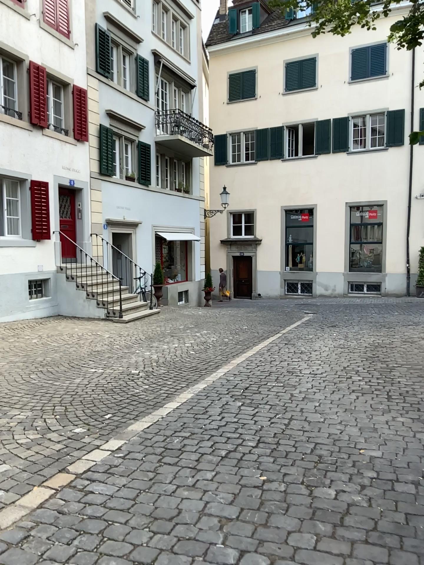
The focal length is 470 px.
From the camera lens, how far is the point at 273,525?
238cm

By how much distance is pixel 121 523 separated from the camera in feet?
7.91

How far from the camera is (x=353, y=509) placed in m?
2.54

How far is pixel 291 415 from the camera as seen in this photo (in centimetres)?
411

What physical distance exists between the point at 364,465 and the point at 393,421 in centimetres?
96

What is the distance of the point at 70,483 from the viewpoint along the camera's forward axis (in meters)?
2.87

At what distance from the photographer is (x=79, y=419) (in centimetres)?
399

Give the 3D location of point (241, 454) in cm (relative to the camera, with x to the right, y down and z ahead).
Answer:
(19, 121, 328)

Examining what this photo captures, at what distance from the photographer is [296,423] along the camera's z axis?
389cm

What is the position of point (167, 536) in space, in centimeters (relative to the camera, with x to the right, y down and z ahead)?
(-22, 124, 229)

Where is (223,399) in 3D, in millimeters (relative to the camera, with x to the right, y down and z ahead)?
(99, 1159, 4586)

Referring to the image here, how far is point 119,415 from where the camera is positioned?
163 inches

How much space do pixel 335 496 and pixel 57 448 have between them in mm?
1956

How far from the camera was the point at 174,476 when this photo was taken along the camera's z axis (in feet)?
9.64
